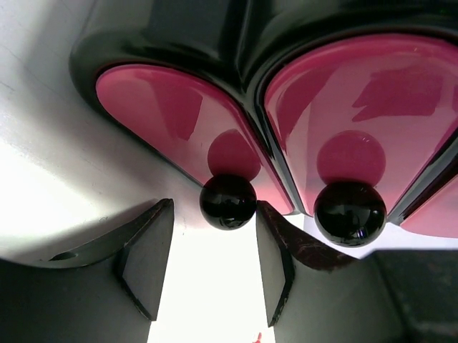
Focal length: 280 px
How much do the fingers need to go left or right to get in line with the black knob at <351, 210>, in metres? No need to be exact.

0.06 m to the right

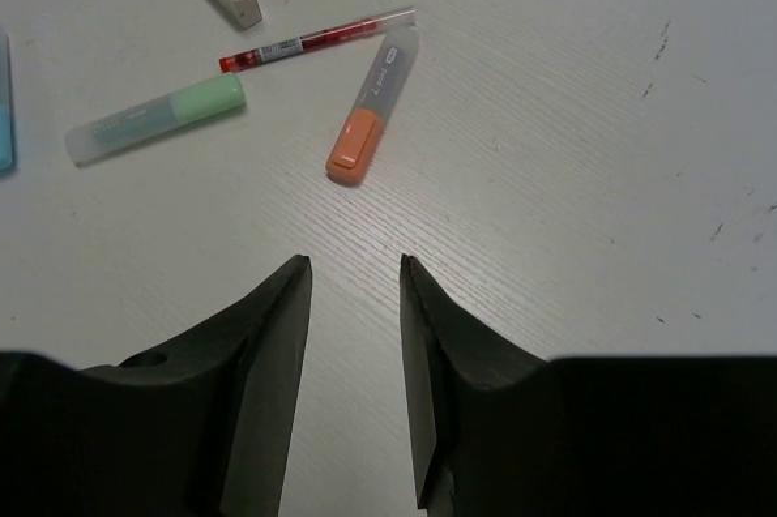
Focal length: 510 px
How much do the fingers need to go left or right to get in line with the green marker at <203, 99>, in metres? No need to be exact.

0.11 m to the left

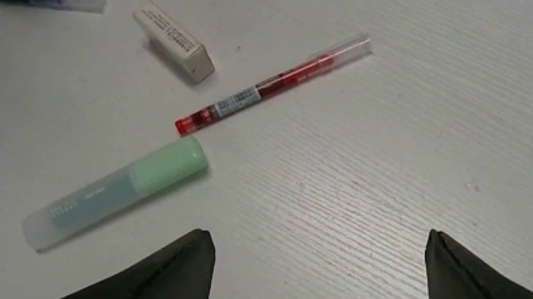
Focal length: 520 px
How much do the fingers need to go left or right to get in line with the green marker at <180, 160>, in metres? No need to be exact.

0.09 m to the left

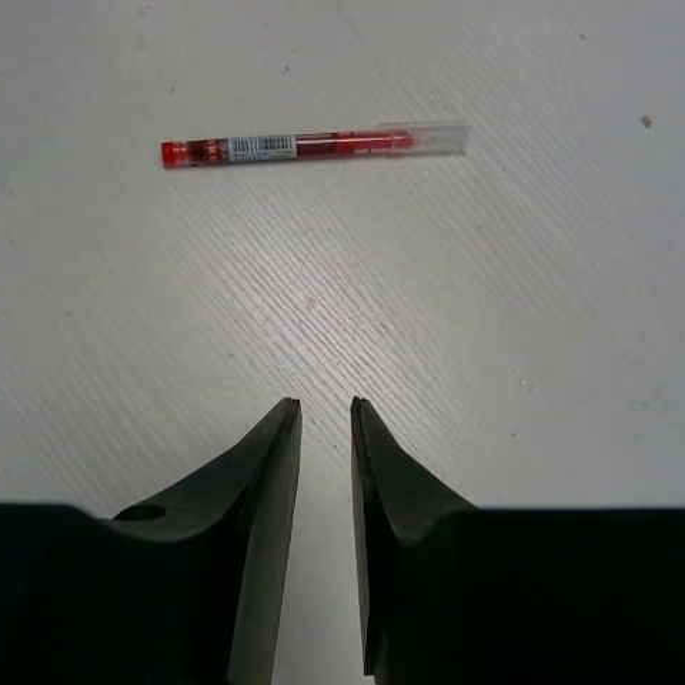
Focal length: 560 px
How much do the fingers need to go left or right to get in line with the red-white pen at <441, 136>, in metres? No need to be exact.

0.05 m to the right

